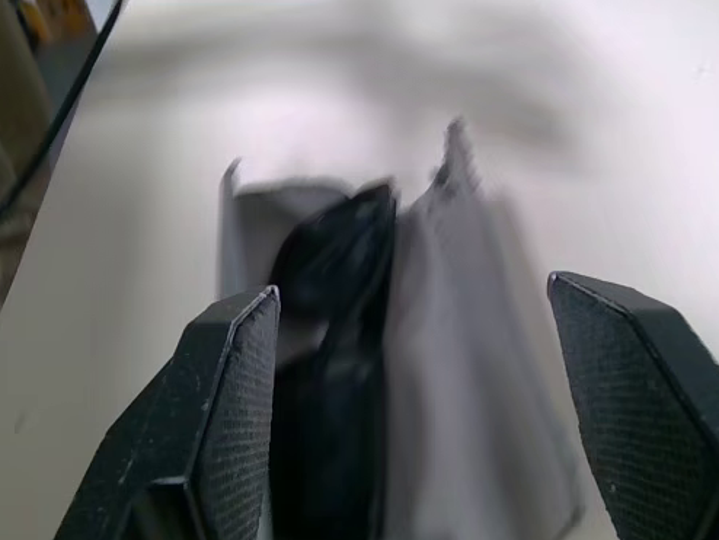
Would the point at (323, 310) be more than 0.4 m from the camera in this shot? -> No
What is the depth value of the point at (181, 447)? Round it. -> 6 cm
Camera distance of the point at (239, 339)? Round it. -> 8 cm
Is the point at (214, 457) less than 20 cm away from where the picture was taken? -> Yes
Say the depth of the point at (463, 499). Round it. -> 17 cm
